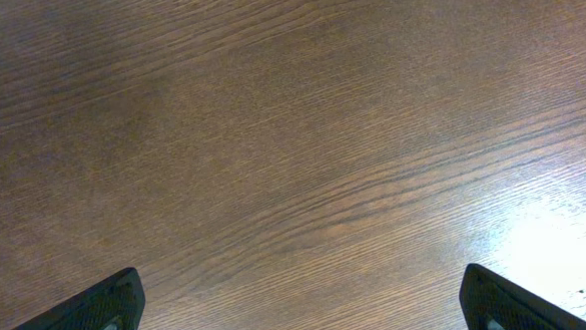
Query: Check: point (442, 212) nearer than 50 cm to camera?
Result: yes
